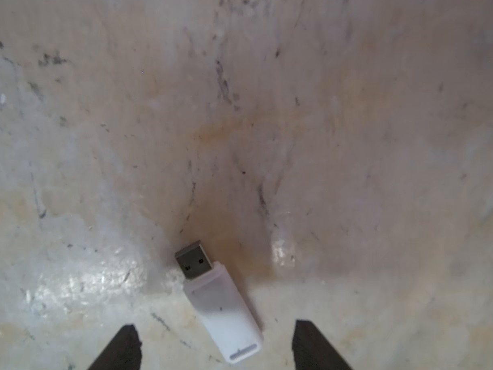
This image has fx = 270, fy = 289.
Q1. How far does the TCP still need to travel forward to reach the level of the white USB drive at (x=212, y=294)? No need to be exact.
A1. 2 centimetres

